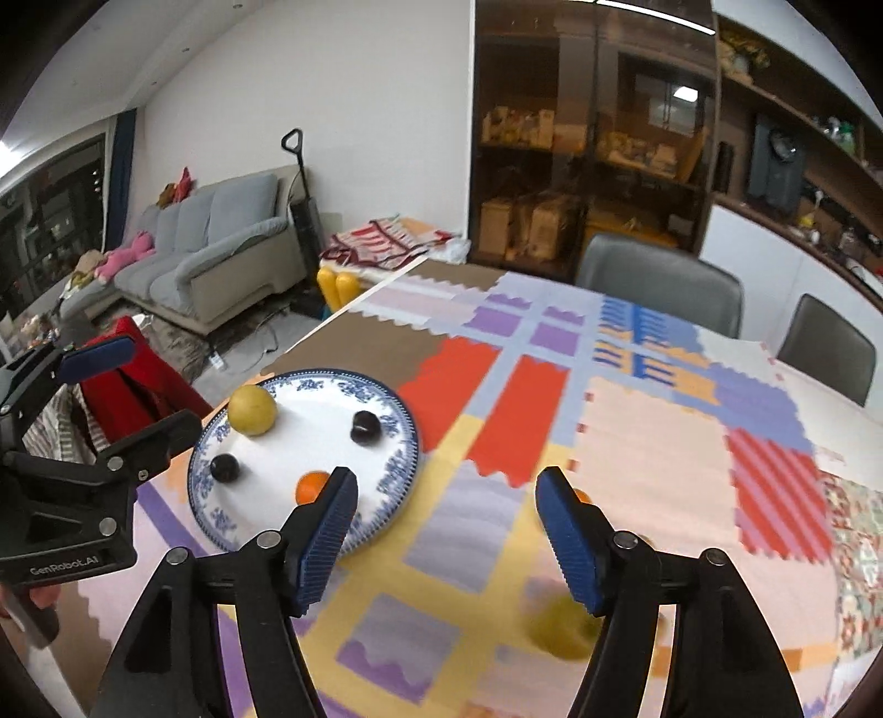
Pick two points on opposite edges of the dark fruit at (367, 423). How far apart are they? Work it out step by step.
Actual span ≈ 2.9 cm
Opposite edges: (364, 445), (370, 412)
Span in the image = √((370 - 364)² + (445 - 412)²) = 34 px
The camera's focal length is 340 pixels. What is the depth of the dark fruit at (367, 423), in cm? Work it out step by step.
Depth = focal length × actual span / span in the image = 340 × 2.9 / 34 = 29.0 cm
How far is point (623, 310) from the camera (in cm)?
51.8
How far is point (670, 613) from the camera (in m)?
0.17
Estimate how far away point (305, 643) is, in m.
0.16
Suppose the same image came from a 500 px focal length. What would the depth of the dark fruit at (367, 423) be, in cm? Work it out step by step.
Depth = focal length × actual span / span in the image = 500 × 2.9 / 34 = 42.6 cm
